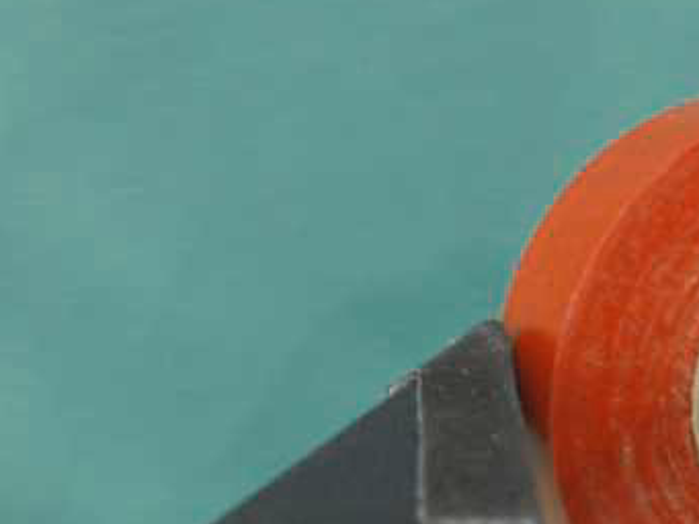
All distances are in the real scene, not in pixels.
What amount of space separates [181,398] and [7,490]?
29 millimetres

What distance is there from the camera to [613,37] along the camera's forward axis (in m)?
0.23

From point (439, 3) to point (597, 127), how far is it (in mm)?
33

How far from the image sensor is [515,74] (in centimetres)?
22.0

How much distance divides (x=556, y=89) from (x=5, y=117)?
89 mm

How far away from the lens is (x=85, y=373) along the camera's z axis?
20.2 centimetres

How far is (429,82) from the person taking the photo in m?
0.22

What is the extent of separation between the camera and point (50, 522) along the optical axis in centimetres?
19.9

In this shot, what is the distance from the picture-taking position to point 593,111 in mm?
223

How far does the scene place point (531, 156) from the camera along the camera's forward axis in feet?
0.72

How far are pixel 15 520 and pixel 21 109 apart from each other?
62 millimetres

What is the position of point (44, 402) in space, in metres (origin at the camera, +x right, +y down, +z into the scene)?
(-0.046, 0.021, 0.201)

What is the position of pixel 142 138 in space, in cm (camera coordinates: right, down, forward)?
(-3.2, -1.9, 20.7)

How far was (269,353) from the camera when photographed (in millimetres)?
208

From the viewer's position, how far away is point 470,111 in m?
0.22

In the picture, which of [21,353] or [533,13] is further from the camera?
[533,13]

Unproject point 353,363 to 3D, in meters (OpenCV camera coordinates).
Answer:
(0.001, 0.016, 0.211)

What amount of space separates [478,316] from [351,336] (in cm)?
2.1

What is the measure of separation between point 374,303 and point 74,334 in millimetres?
47
